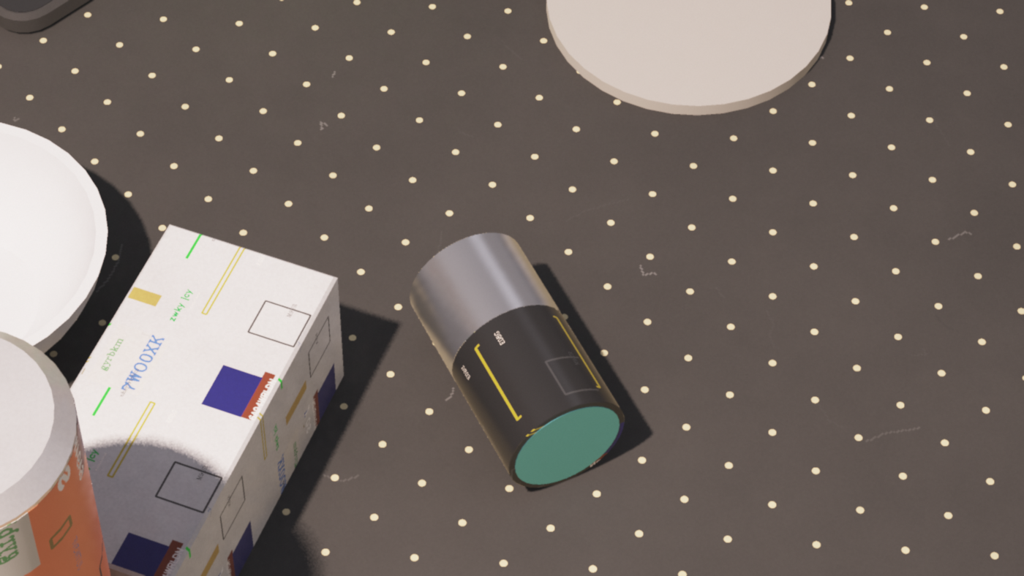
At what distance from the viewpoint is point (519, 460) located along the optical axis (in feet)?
2.138

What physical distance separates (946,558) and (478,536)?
0.119 metres

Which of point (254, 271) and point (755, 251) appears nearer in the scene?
point (254, 271)

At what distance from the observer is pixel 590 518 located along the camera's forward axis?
664 millimetres

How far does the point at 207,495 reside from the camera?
2.014 ft

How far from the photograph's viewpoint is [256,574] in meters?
0.652

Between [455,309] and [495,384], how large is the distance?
0.025 meters

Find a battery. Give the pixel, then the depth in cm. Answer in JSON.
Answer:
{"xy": [516, 360], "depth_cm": 65.4}

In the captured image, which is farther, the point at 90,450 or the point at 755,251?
the point at 755,251

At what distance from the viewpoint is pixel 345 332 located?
2.293 feet

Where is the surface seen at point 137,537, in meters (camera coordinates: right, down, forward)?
(-0.088, 0.059, 0.606)

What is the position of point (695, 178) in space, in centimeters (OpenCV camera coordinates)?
(5.2, -3.1, 73.4)

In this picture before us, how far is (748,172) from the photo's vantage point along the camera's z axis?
0.736 meters

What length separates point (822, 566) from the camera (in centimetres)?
65.6

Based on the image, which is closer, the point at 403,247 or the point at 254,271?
the point at 254,271

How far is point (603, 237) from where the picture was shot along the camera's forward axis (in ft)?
2.363

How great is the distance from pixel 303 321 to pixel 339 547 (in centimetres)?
5.9

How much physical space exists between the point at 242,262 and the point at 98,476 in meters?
0.072
